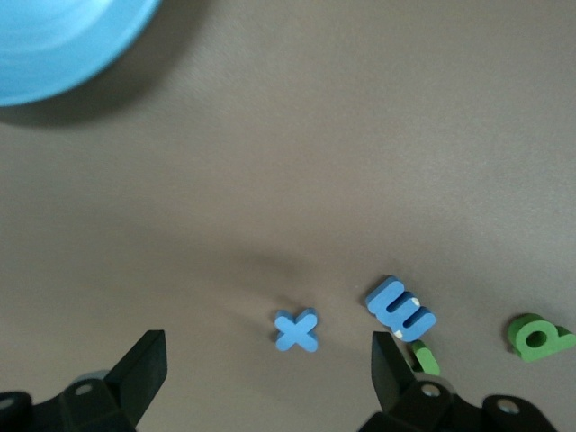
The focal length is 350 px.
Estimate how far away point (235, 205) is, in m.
0.192
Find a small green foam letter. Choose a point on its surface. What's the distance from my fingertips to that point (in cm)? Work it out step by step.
Where the fingertips would meet: at (268, 351), depth ≈ 16.4 cm
Small green foam letter: at (536, 339), depth ≈ 20.3 cm
Forward = object depth - fingertip depth = 20.3 - 16.4 = 3.9 cm
Right of the fingertips ≈ 15.5 cm
Down from the fingertips ≈ 0.8 cm
Total distance = √(forward² + right² + down²) = √(3.9² + 15.5² + 0.8²) = 16.0 cm
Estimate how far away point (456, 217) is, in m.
0.192
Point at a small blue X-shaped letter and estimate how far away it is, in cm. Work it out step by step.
Position in the image: (294, 330)
Edge pixels: (278, 329), (311, 329)
Size in the image = 311 - 278 = 33 px
Actual size ≈ 1.9 cm
Distance from the camera = focal length × actual size / size in the image = 350 × 1.9 / 33 = 20.2 cm
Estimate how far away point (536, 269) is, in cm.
19.8
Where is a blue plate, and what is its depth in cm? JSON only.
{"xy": [57, 42], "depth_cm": 16.4}
